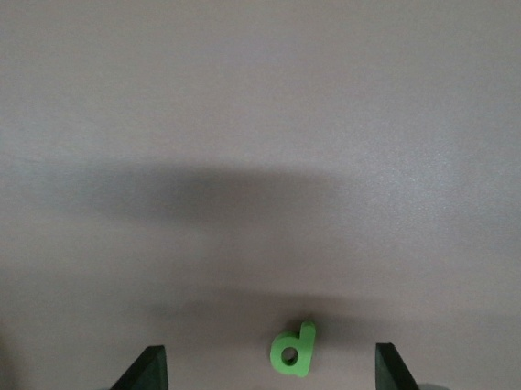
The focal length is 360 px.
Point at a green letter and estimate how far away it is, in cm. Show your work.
Pixel: (299, 342)
Edges: (271, 343), (312, 350)
Apparent size = sqrt((312 - 271)**2 + (350 - 343)**2) = 42 px
Real size ~ 2.5 cm
Depth = focal length * real size / apparent size = 360 * 2.5 / 42 = 21.4 cm
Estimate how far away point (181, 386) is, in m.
0.23
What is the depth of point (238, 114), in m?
0.21
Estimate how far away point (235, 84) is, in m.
0.21
